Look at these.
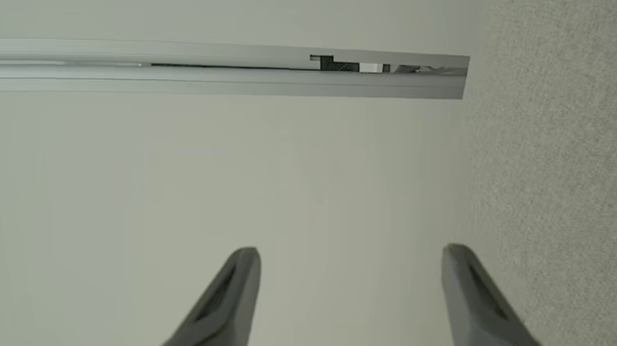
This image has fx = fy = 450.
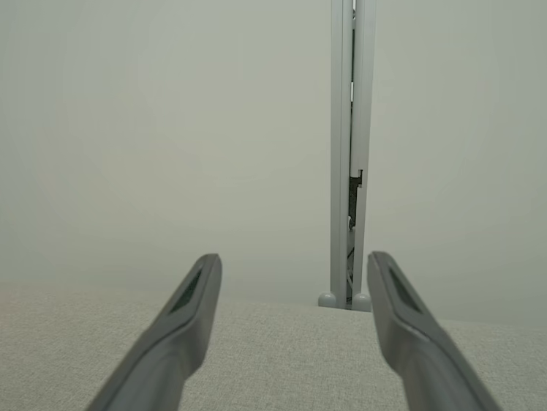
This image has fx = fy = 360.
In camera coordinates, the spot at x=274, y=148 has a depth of 0.706 m.
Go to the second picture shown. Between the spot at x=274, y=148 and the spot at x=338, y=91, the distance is 0.157 m.
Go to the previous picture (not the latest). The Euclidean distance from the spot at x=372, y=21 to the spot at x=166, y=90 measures 0.326 m.
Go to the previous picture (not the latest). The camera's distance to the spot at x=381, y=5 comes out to 0.657 m.
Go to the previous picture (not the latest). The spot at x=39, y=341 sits 0.888 m from the camera.
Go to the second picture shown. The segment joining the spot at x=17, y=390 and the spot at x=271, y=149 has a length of 0.529 m.
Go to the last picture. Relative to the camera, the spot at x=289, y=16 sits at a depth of 0.645 m.
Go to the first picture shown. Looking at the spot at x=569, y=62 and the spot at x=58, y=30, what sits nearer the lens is the spot at x=569, y=62.
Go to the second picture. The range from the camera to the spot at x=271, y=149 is 0.707 m.
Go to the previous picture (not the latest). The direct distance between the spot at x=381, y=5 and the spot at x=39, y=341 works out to 0.884 m.
